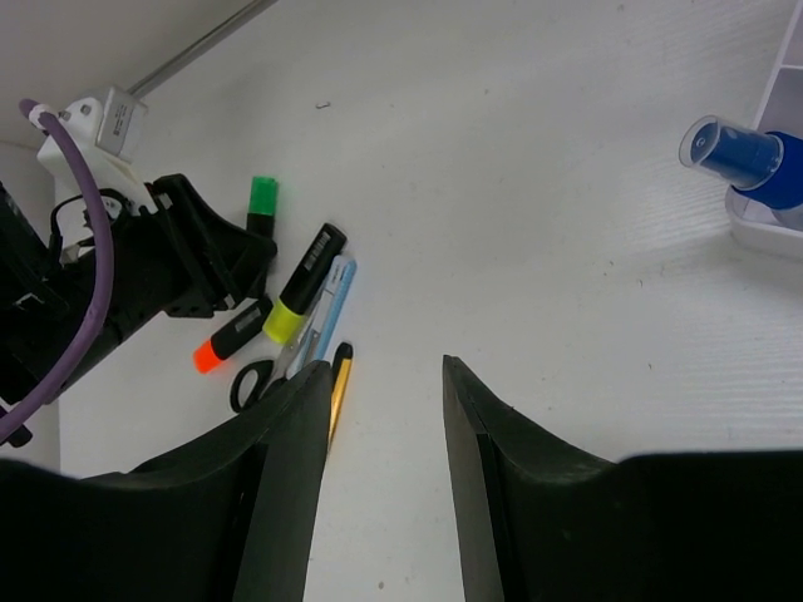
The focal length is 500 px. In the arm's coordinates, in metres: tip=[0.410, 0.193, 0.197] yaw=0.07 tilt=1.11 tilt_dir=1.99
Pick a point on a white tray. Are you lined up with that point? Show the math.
White tray: at (764, 233)
Going straight down, the gripper lands at: (564, 366)
Offset right in the picture ~ 0.099 m
Offset up in the picture ~ 0.050 m
Picture right, in the arm's axes = (cos(yaw), sin(yaw)) = (cos(0.07), sin(0.07)) = (0.998, 0.070)
Picture up, in the arm's axes = (-sin(yaw), cos(yaw)) = (-0.070, 0.998)
Move = offset right * picture right + offset up * picture up = 0.099 * (0.998, 0.070) + 0.050 * (-0.070, 0.998) = (0.095, 0.057) m
New position = tip + move = (0.410, 0.193) + (0.095, 0.057) = (0.505, 0.250) m
Length of the move = sqrt(0.095**2 + 0.057**2) = 0.111 m
Lined up (within 0.02 m)? 0.111 >= 0.02, so no
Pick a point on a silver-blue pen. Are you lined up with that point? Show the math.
Silver-blue pen: at (333, 307)
Going straight down, the gripper lands at: (564, 366)
Offset right in the picture ~ -0.169 m
Offset up in the picture ~ 0.046 m
Picture right, in the arm's axes = (cos(yaw), sin(yaw)) = (cos(0.07), sin(0.07)) = (0.998, 0.070)
Picture up, in the arm's axes = (-sin(yaw), cos(yaw)) = (-0.070, 0.998)
Move = offset right * picture right + offset up * picture up = -0.169 * (0.998, 0.070) + 0.046 * (-0.070, 0.998) = (-0.172, 0.034) m
New position = tip + move = (0.410, 0.193) + (-0.172, 0.034) = (0.238, 0.227) m
Length of the move = sqrt((-0.172)**2 + 0.034**2) = 0.175 m
Lined up (within 0.02 m)? 0.175 >= 0.02, so no
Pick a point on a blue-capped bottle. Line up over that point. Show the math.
Blue-capped bottle: at (743, 156)
Going straight down, the gripper lands at: (564, 366)
Offset right in the picture ~ 0.094 m
Offset up in the picture ~ 0.066 m
Picture right, in the arm's axes = (cos(yaw), sin(yaw)) = (cos(0.07), sin(0.07)) = (0.998, 0.070)
Picture up, in the arm's axes = (-sin(yaw), cos(yaw)) = (-0.070, 0.998)
Move = offset right * picture right + offset up * picture up = 0.094 * (0.998, 0.070) + 0.066 * (-0.070, 0.998) = (0.089, 0.072) m
New position = tip + move = (0.410, 0.193) + (0.089, 0.072) = (0.499, 0.265) m
Length of the move = sqrt(0.089**2 + 0.072**2) = 0.114 m
Lined up already (within 0.02 m)? 0.114 >= 0.02, so no
